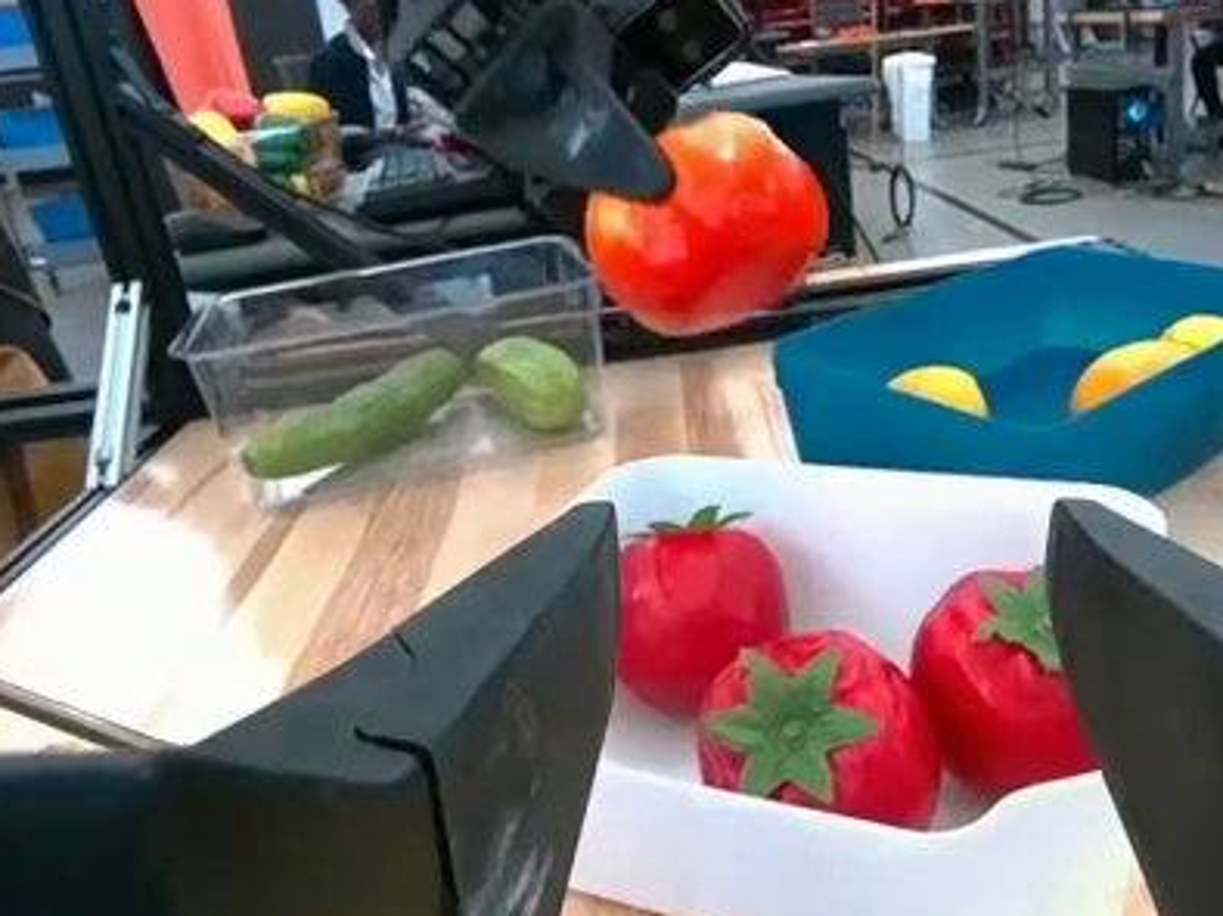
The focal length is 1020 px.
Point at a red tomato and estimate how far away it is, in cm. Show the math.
Position in the image: (814, 740)
Edge pixels: (708, 694), (935, 743)
Span in the image = sqrt((935 - 708)^2 + (743 - 694)^2) = 232 px
Actual span: about 6.4 cm
Distance from the camera = focal length * actual span / span in the image = 1020 * 6.4 / 232 = 28.1 cm
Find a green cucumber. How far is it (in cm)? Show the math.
Position in the image: (339, 433)
Edge pixels: (250, 471), (465, 374)
Span in the image = sqrt((465 - 250)^2 + (471 - 374)^2) = 236 px
Actual span: about 13.0 cm
Distance from the camera = focal length * actual span / span in the image = 1020 * 13.0 / 236 = 56.2 cm
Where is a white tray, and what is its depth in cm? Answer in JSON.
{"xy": [740, 864], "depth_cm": 25.4}
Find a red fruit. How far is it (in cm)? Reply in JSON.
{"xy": [706, 610], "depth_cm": 32.7}
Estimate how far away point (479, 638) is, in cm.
7.5
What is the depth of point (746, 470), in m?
0.368
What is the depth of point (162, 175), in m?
0.689
